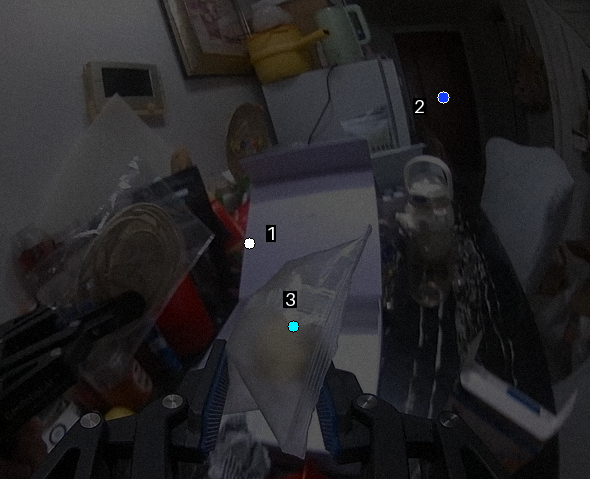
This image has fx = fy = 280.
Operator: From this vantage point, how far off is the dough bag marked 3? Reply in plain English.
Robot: About 97 mm from the camera.
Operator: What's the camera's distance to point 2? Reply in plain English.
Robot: 2918 mm, roughly.
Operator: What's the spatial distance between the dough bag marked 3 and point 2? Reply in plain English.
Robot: Roughly 3908 mm.
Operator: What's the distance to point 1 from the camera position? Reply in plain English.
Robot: 470 mm.
